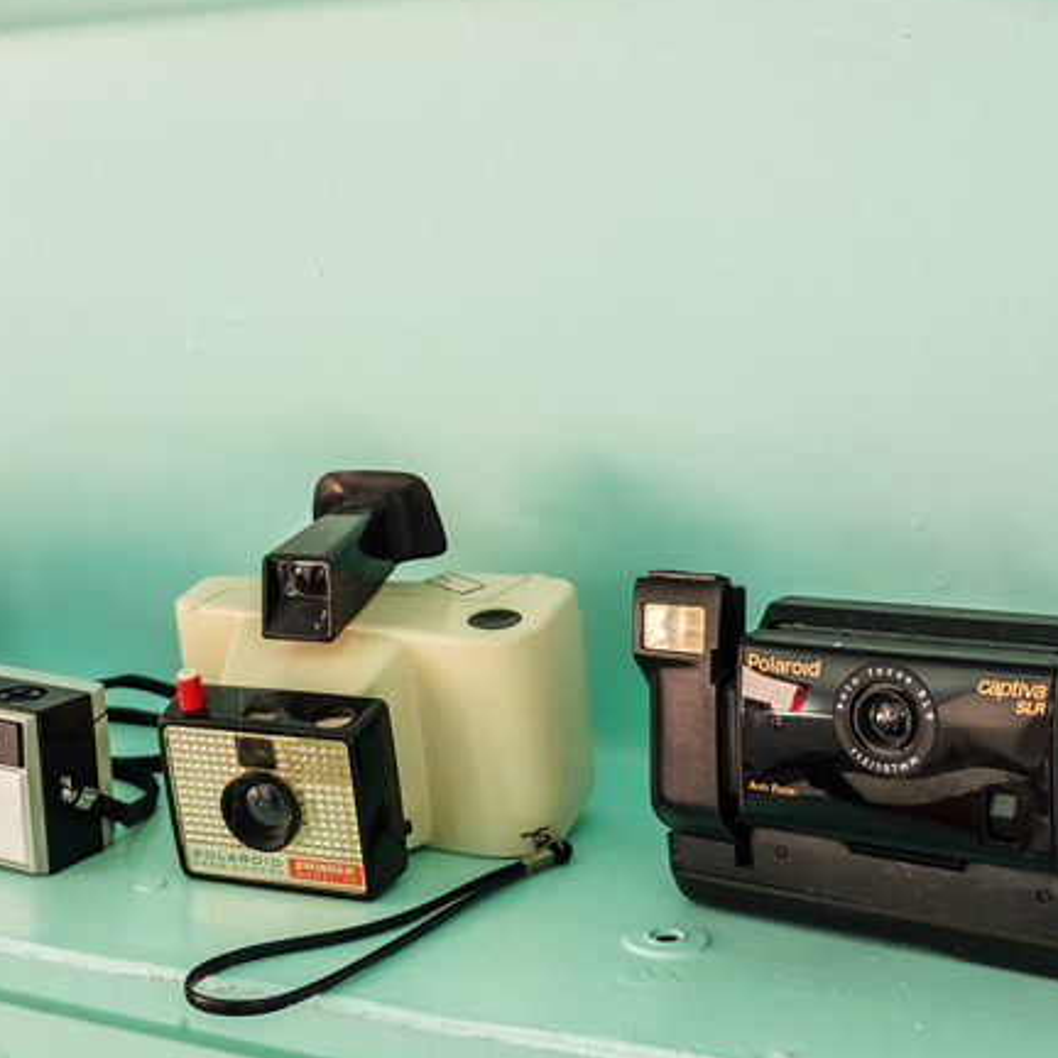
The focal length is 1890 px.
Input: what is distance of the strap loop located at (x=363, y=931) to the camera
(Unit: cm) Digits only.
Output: 51.8
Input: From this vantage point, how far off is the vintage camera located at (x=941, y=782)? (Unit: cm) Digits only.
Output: 47.7
